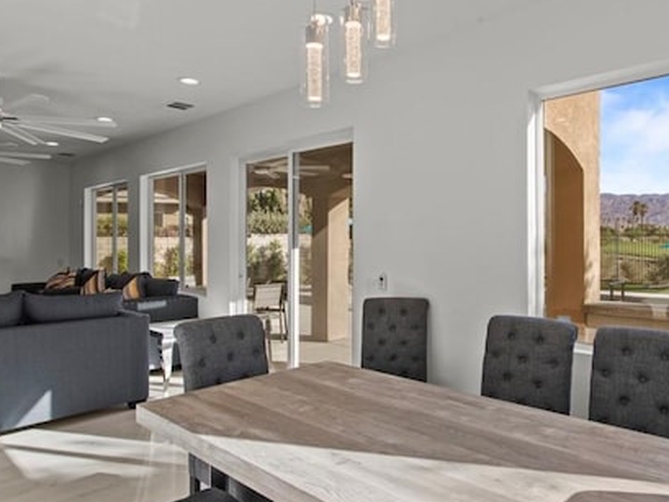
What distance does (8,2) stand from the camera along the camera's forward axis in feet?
10.3

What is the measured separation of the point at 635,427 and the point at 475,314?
1.29m

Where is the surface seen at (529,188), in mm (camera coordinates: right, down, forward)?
(1112, -355, 2907)

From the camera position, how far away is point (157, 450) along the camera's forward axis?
3.63m

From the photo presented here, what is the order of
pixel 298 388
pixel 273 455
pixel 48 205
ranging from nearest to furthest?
pixel 273 455
pixel 298 388
pixel 48 205

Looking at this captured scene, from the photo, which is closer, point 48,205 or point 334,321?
point 334,321

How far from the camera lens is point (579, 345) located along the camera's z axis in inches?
110

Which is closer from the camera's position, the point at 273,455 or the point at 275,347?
the point at 273,455

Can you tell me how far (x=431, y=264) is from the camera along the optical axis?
345 centimetres

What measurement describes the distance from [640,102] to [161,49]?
314 cm

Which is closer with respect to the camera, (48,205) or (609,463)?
(609,463)

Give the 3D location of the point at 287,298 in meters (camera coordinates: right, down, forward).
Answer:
(-0.42, 0.44, 5.08)

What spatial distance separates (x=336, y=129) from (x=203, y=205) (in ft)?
8.35

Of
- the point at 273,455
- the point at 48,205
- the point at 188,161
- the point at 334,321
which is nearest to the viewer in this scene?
the point at 273,455

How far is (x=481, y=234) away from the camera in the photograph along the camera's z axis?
314cm

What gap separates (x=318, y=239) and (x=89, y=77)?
230 centimetres

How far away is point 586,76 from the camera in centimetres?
264

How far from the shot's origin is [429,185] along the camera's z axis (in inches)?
136

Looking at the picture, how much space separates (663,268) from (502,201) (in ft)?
3.02

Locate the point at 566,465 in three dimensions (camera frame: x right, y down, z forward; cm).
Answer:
(62, 58, 138)

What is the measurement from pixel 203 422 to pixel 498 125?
2.25m

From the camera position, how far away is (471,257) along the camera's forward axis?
10.5ft

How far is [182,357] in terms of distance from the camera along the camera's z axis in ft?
8.25
